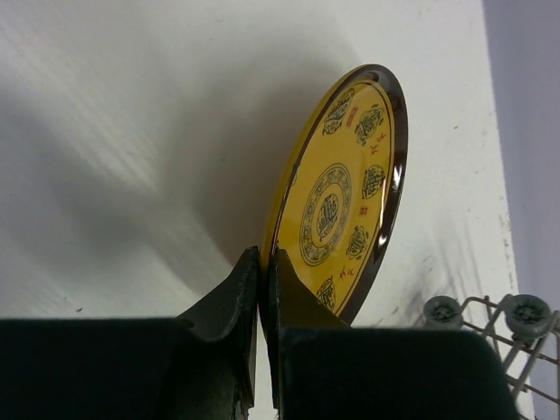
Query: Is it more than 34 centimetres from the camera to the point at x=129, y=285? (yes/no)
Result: No.
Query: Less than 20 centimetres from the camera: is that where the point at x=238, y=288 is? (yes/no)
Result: Yes.
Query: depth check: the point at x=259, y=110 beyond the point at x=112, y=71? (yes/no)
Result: Yes.
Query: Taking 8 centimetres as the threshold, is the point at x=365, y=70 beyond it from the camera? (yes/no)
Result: Yes.
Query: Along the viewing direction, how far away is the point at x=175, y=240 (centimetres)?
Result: 16.5
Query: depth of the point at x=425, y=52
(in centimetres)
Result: 24.9
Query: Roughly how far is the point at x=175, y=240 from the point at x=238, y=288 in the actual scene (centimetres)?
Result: 7.3
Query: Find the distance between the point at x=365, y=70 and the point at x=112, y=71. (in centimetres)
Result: 10.8
